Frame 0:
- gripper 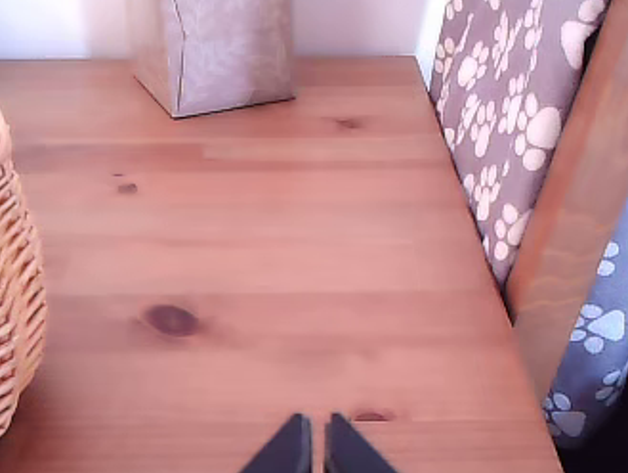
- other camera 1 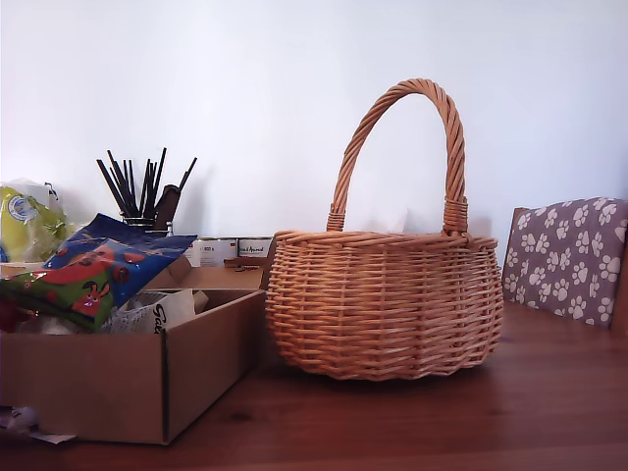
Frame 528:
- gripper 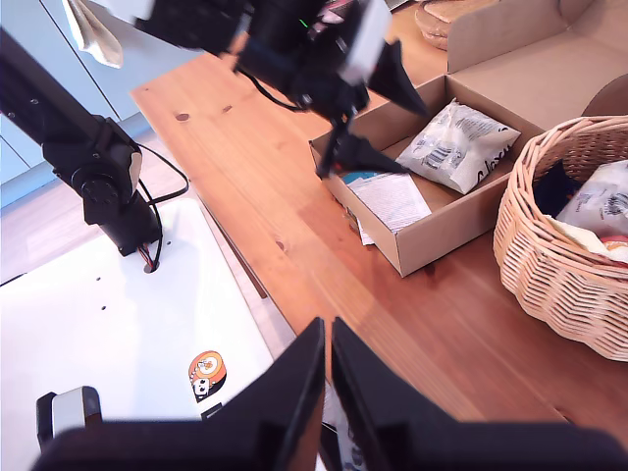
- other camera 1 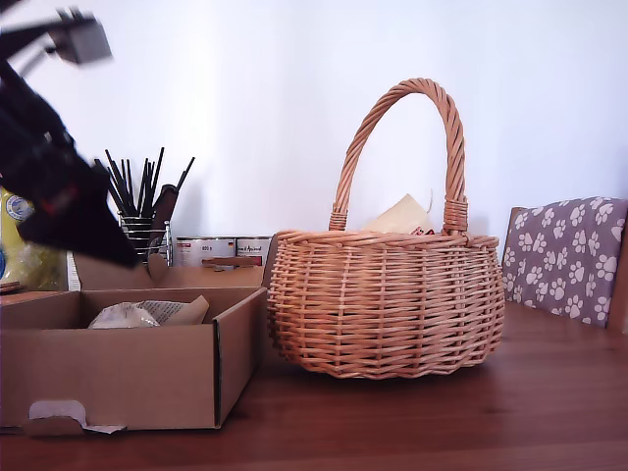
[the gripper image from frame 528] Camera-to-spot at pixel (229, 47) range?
37.3 cm
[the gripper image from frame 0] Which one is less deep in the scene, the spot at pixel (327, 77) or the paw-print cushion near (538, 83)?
The paw-print cushion near (538, 83)
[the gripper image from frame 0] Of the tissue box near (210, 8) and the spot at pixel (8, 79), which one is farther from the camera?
The spot at pixel (8, 79)
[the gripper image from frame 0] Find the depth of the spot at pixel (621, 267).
43.3 cm
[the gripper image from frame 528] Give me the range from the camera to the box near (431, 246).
43.7 cm
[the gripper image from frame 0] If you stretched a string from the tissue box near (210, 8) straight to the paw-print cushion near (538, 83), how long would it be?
26.6 cm
